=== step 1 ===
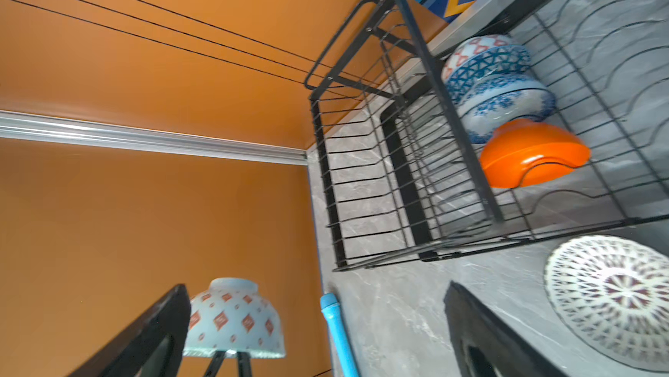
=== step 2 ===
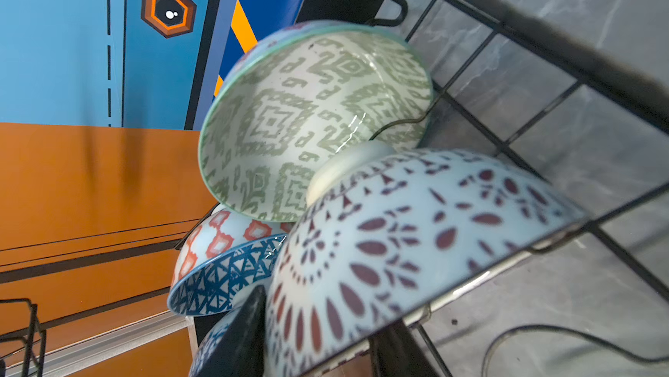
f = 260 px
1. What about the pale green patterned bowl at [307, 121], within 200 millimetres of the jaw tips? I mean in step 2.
Yes.
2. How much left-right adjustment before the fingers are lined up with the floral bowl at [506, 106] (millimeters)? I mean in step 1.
Best guess: 248 millimetres right.
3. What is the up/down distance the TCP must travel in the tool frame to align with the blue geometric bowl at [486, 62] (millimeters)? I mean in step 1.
Should be 32 millimetres up.
